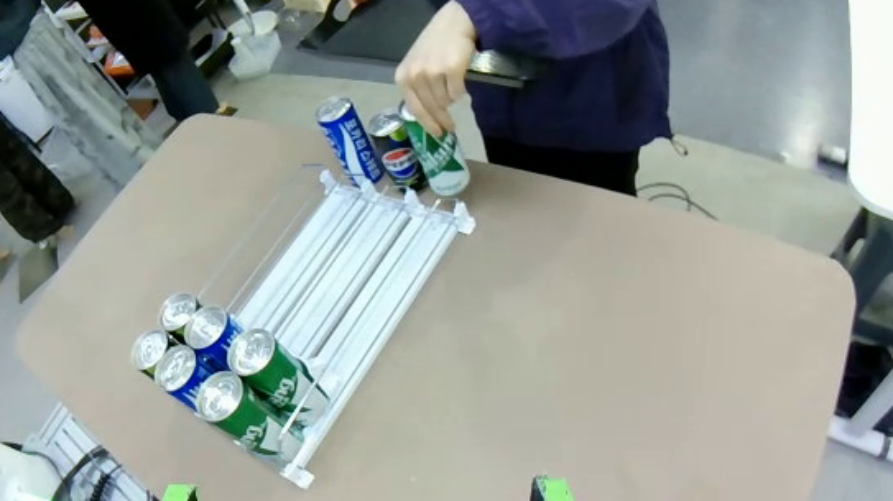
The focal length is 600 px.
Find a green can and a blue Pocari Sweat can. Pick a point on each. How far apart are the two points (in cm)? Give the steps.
Green can: at (446, 168), depth ~ 69.4 cm
Blue Pocari Sweat can: at (211, 330), depth ~ 59.7 cm
Gap across the image ~ 31.5 cm
Depth gap = 69.4 - 59.7 = 9.7 cm
Total distance = sqrt(gap across the image**2 + depth gap**2) = sqrt(31.5**2 + 9.7**2) = 33.0 cm
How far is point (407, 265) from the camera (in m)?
0.73
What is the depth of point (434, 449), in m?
0.60
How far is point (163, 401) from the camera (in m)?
0.76
